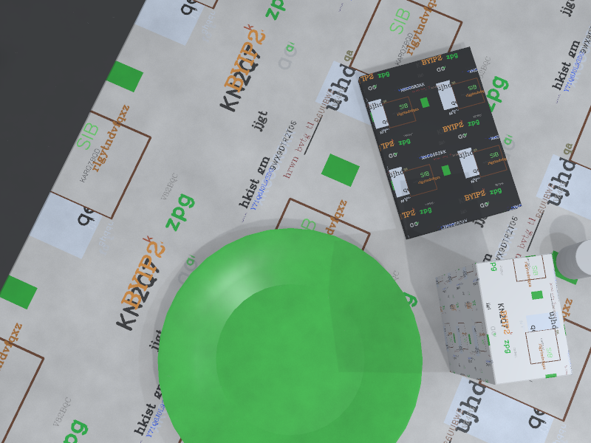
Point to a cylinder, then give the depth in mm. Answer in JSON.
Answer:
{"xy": [575, 261], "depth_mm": 713}

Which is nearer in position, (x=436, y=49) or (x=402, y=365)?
(x=402, y=365)

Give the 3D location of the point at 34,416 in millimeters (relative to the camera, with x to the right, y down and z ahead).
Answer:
(-256, 191, 744)

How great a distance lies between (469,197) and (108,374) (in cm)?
39.8

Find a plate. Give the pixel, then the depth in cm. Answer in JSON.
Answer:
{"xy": [289, 345], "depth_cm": 74.9}

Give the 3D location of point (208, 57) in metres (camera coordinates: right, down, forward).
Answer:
(-0.091, -0.171, 0.795)

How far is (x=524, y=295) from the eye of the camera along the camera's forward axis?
58.7cm

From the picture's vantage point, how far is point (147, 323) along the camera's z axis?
75.6cm

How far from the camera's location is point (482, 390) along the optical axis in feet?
2.450

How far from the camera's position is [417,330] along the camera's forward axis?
2.400ft

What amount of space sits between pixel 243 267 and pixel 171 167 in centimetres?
12.9

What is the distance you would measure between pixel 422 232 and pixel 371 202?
0.199 ft

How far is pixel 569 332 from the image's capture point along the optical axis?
755mm

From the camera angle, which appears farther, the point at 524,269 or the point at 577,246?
the point at 577,246

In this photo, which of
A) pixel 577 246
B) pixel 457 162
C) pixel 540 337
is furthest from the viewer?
pixel 457 162

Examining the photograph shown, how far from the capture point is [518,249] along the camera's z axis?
76.6cm

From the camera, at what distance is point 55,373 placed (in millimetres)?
750

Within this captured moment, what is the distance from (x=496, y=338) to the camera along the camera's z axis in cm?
58.2

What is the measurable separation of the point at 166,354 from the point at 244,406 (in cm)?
9.2
